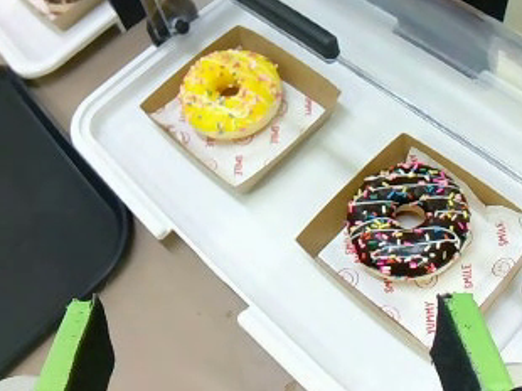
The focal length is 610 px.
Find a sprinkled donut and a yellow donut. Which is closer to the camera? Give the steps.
Sprinkled donut: pixel (413, 187), depth ≈ 45.6 cm
Yellow donut: pixel (229, 91), depth ≈ 56.0 cm
Compare the depths: 45.6 < 56.0
Closer to the camera: sprinkled donut
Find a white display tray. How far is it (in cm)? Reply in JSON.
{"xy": [303, 316], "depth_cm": 44.6}
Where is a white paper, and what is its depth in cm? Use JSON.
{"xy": [502, 231], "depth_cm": 44.3}
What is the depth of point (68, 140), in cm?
58.6
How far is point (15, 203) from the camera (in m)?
0.559
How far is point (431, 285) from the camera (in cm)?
43.3
